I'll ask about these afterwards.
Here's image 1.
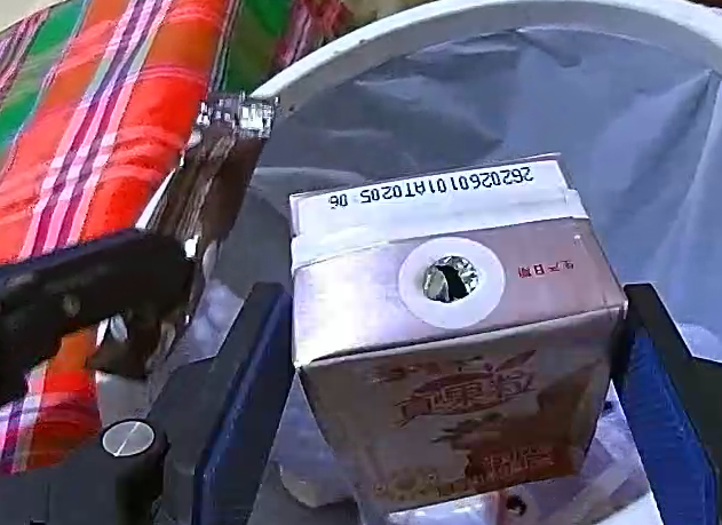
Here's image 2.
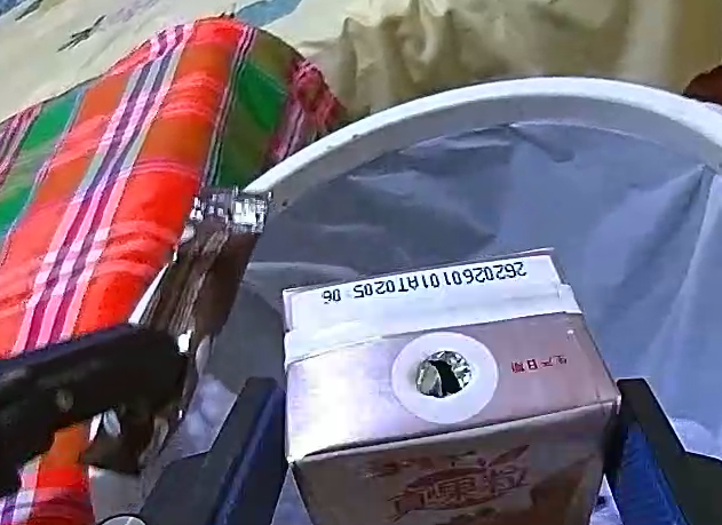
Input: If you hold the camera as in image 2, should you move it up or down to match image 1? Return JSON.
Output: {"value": "down"}
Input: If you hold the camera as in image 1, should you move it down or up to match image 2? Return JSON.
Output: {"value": "up"}
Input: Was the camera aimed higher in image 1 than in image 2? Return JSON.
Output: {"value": "no"}
